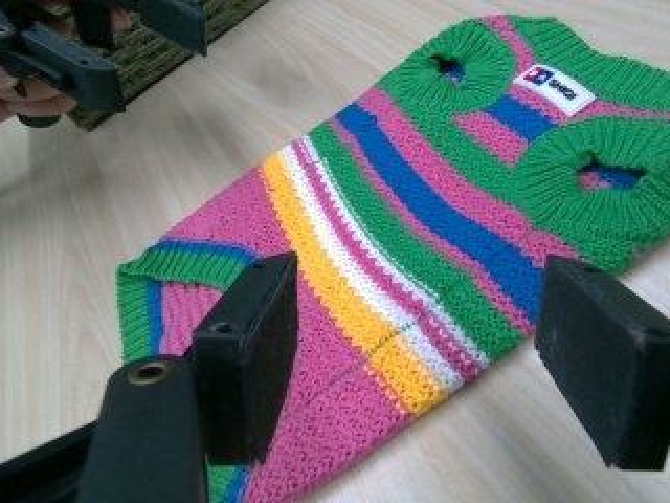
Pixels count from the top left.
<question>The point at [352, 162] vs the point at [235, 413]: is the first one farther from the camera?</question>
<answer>Yep</answer>
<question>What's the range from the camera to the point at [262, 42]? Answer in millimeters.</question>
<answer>That's 352 millimetres.</answer>
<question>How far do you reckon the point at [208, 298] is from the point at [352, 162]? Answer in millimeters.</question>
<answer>Just about 94 millimetres.</answer>
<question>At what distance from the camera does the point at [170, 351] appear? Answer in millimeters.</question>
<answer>Around 207 millimetres.</answer>
